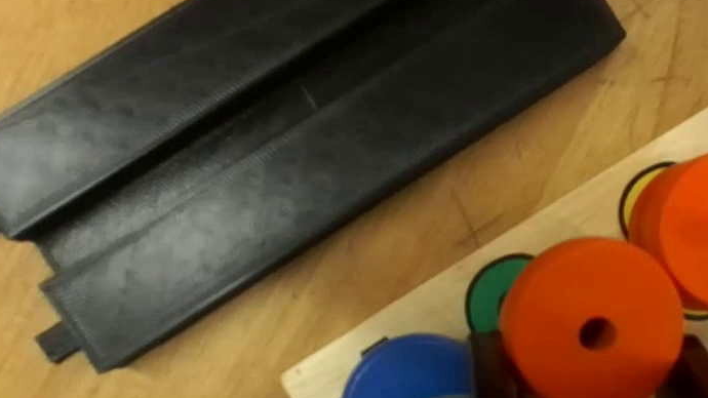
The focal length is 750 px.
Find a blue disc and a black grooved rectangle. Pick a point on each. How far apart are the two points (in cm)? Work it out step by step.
Blue disc: at (417, 368), depth: about 17.0 cm
Black grooved rectangle: at (129, 296), depth: about 17.5 cm
Offset across the image: about 6.9 cm
Depth offset = 17.5 - 17.0 = 0.5 cm
Straight-line distance = sqrt(offset across the image^2 + depth offset^2) = sqrt(6.9^2 + 0.5^2) = 6.9 cm
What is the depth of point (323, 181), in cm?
17.8
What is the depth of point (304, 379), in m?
0.187
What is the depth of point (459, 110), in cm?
18.0
